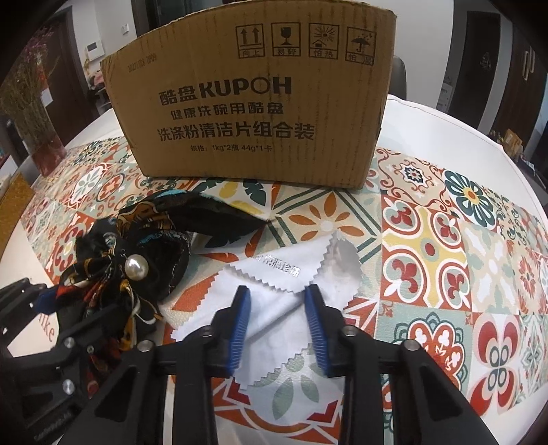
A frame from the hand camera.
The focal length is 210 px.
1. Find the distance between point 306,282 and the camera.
127 mm
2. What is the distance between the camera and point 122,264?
103 mm
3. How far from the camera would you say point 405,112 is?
310 mm
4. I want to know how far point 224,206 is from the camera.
132 mm
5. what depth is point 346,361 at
64 mm
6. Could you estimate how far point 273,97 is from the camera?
116 mm
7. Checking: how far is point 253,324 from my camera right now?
116 mm
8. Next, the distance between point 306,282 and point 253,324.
41 mm
